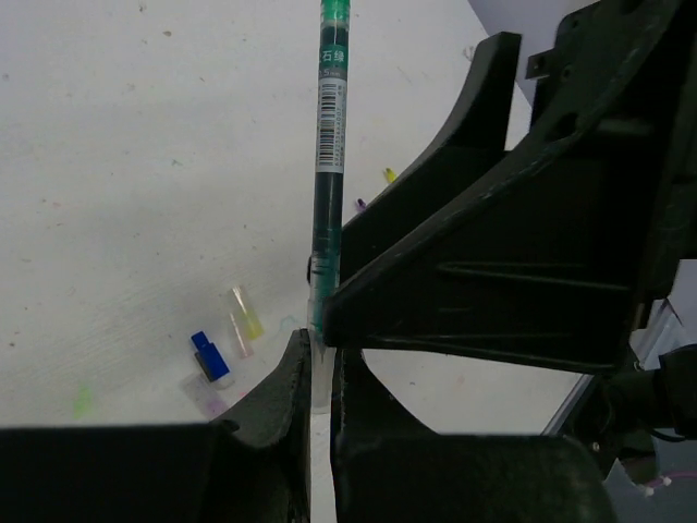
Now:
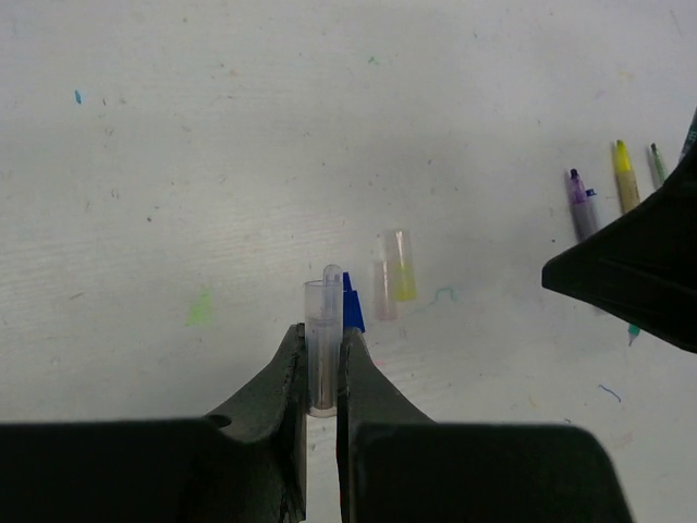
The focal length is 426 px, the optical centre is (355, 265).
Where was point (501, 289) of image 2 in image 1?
hidden
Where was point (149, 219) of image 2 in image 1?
[12, 344]
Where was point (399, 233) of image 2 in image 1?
[235, 289]
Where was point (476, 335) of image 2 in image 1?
hidden
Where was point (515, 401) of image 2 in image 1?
hidden
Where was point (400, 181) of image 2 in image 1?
[225, 248]
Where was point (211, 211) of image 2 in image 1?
[70, 320]
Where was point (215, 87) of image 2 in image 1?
[42, 220]
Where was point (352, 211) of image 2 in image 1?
[192, 283]
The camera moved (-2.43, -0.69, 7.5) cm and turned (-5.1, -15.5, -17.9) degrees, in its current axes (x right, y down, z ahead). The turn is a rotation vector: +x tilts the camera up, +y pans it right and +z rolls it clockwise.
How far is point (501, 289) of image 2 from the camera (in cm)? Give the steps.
Match in image 1: hidden, so can't triangulate
Estimated depth ≈ 27.2 cm
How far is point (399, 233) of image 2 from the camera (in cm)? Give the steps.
Match in image 1: (235, 289)
Lens distortion: small
With the camera's turn undone = (235, 289) rotated by (5.1, 15.5, 17.9) degrees = (356, 232)
Disparity in x = 356 - 399 = -43 px
Pixels from centre = 356 - 355 = 1 px
Depth = (focal length * move right - pixels from centre * move ahead) / disparity = (426 * (-2.43) - 1 * 7.5) / (-43) = (-1035.18 - 7.5) / (-43) = -1042.68 / (-43) = 24.2 cm
